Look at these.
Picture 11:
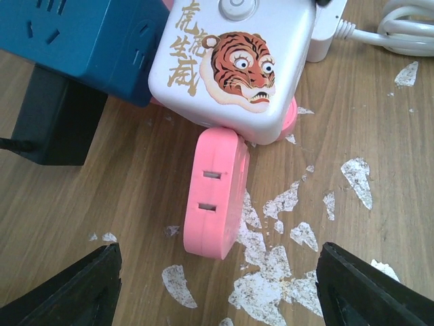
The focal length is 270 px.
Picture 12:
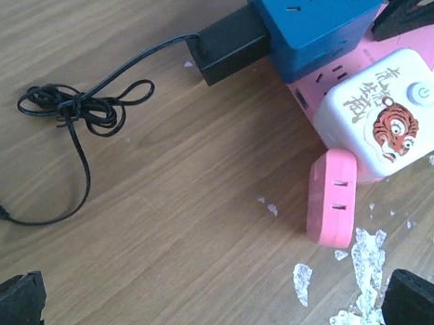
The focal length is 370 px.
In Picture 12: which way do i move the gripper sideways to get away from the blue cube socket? left
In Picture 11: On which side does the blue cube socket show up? left
